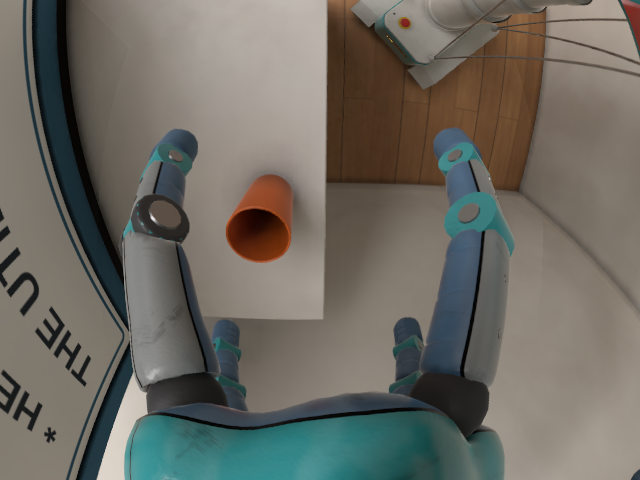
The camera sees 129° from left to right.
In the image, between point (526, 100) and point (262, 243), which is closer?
point (262, 243)

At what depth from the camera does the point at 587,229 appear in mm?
832

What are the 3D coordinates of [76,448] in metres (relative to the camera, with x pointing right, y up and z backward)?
(-0.317, -0.272, -0.197)

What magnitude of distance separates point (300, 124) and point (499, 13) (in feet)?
2.172

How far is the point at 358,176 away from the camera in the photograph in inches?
51.38

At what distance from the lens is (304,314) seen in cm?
43.7

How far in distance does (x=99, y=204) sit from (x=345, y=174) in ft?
3.615

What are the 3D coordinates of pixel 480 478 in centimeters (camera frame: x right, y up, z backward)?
(2.7, -4.1, -3.0)

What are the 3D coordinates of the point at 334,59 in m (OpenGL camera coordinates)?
(0.060, 0.746, -1.007)

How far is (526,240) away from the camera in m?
0.915

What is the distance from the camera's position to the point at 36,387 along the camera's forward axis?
0.170 meters

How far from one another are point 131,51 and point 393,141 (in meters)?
1.157

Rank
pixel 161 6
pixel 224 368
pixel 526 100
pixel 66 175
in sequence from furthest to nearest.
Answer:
pixel 526 100 > pixel 66 175 > pixel 161 6 > pixel 224 368

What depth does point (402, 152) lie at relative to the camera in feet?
4.061

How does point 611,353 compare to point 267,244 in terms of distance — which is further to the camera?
point 611,353

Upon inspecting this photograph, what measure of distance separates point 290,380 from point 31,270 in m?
0.468

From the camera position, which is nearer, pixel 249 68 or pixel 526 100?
pixel 249 68

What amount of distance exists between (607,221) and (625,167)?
0.234 m

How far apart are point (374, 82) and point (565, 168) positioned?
98.1 cm

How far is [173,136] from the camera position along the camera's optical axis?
85 mm

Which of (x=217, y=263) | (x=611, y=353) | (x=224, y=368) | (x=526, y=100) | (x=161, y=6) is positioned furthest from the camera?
(x=526, y=100)

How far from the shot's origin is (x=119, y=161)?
28.9cm

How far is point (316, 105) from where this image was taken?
26.9 centimetres
